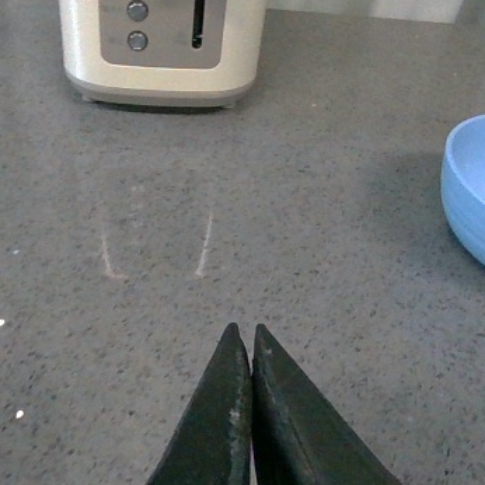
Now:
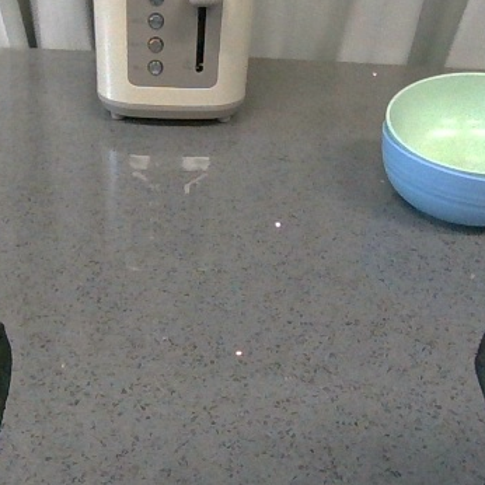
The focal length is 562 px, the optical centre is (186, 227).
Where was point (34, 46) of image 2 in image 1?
out of view
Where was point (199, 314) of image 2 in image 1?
hidden
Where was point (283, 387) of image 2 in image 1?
out of view
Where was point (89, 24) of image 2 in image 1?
out of view
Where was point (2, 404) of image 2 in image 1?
on the gripper
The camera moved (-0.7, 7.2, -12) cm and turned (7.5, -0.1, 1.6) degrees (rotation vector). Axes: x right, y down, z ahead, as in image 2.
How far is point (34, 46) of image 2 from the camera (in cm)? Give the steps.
In image 1: out of view, so can't triangulate
Estimated depth ≈ 80.2 cm
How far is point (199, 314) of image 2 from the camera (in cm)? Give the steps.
In image 1: hidden, so can't triangulate
Estimated depth ≈ 33.1 cm
